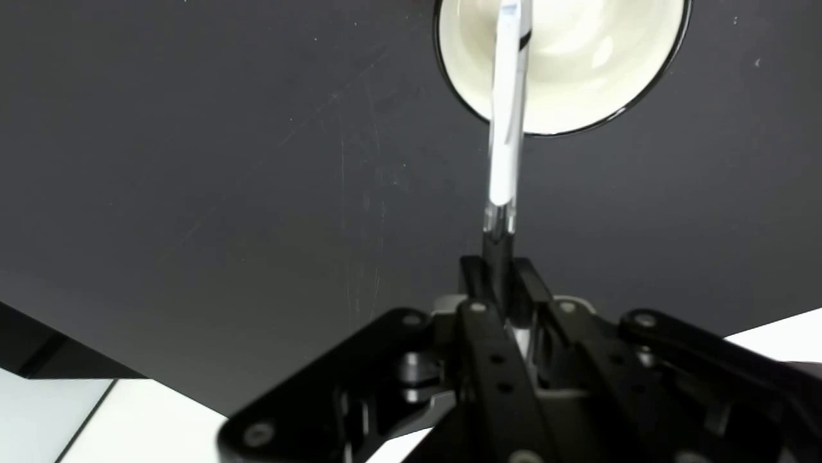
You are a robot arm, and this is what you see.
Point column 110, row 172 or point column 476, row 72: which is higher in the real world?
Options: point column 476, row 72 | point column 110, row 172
point column 476, row 72
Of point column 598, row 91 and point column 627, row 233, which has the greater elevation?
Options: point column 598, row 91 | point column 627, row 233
point column 598, row 91
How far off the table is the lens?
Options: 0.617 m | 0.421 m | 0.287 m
0.287 m
